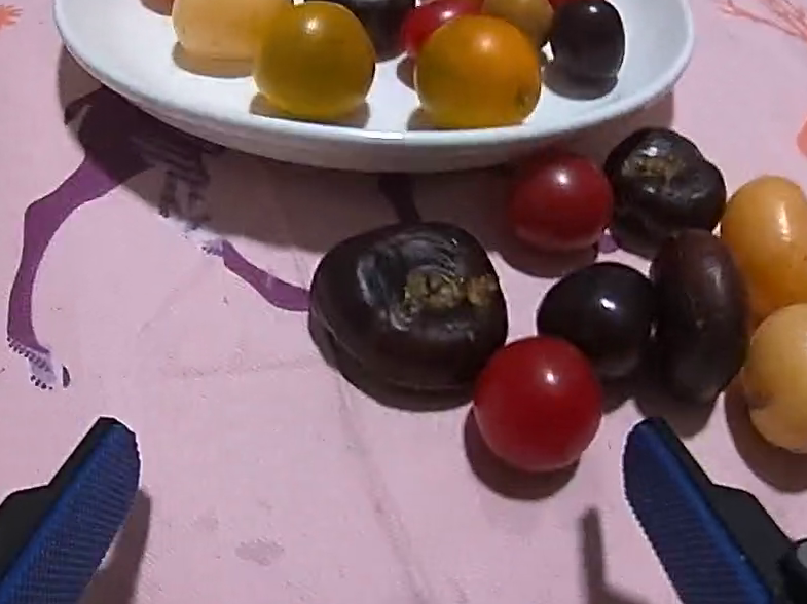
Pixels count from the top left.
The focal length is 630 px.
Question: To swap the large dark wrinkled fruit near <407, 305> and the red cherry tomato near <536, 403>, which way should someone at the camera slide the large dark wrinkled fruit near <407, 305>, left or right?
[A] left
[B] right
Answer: [B] right

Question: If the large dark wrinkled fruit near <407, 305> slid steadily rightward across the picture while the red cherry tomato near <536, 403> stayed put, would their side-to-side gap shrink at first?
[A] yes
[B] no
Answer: [A] yes

